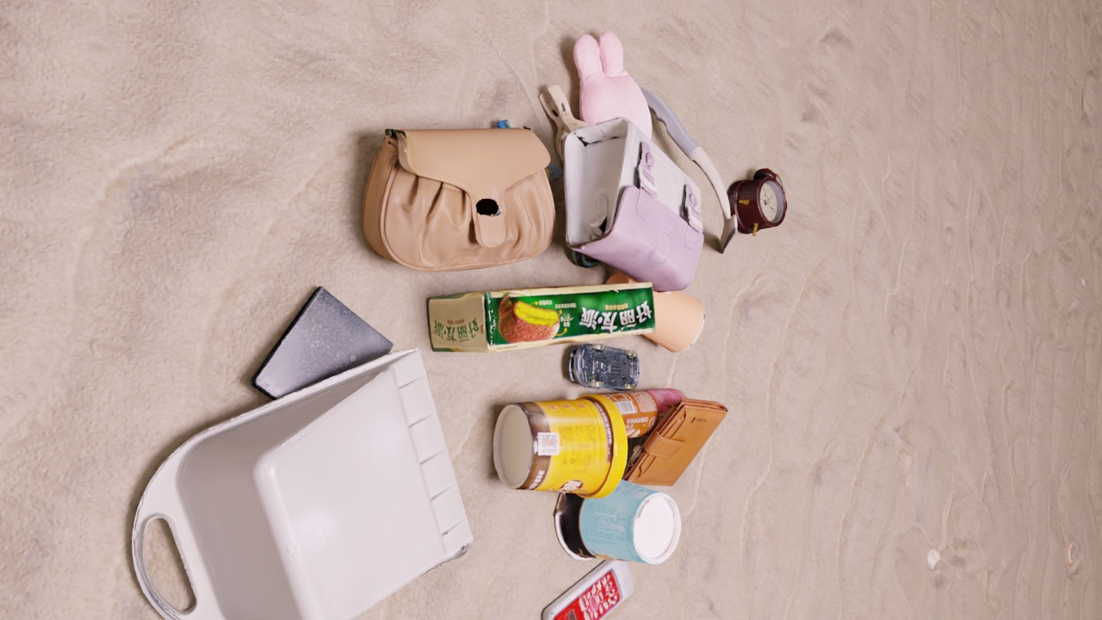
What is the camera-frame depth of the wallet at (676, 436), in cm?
100.2
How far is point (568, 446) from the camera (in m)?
0.825
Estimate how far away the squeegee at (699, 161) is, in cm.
105.1
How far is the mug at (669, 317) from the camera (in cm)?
101.3
